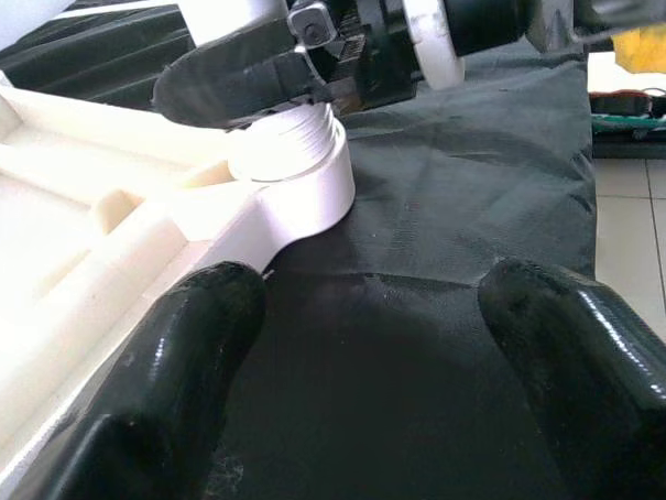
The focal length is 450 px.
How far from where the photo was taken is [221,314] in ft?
0.26

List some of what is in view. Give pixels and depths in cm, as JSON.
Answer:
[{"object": "socket", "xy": [292, 177], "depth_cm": 15.1}]

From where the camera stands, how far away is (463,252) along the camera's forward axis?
5.65 inches

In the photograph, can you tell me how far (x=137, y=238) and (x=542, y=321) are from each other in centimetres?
13.3

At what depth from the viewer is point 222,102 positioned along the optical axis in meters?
0.12

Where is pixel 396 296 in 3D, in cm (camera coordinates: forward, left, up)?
(13.9, -2.0, -1.5)

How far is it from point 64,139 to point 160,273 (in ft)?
0.58

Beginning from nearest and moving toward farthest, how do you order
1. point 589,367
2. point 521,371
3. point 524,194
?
point 589,367 → point 521,371 → point 524,194

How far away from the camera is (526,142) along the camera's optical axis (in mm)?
170

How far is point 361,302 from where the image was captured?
0.464 feet

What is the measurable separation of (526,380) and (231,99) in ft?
0.33

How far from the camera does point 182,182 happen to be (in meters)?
0.17

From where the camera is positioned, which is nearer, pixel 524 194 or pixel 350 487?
pixel 350 487

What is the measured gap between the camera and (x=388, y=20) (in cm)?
11.5

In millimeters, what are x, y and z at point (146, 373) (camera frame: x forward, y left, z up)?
(60, 25, -17)

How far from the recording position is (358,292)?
145mm

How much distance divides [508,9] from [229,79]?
0.07 m

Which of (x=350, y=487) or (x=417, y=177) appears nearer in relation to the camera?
(x=350, y=487)
